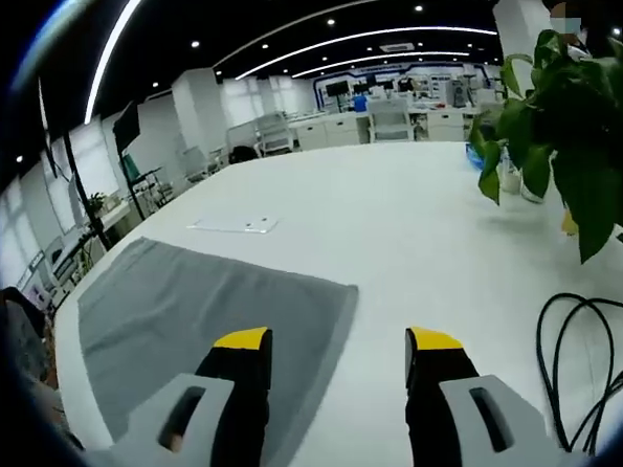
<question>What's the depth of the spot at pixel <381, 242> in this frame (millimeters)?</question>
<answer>290 millimeters</answer>
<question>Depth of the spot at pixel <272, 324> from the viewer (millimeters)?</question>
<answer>220 millimeters</answer>
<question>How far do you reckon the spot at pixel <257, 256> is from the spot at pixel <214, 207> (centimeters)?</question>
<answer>34.7 centimeters</answer>
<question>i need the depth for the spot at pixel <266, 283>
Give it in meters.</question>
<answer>0.279 meters</answer>
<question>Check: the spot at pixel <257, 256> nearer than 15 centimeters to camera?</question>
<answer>no</answer>
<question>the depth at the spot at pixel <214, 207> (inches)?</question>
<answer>23.6 inches</answer>
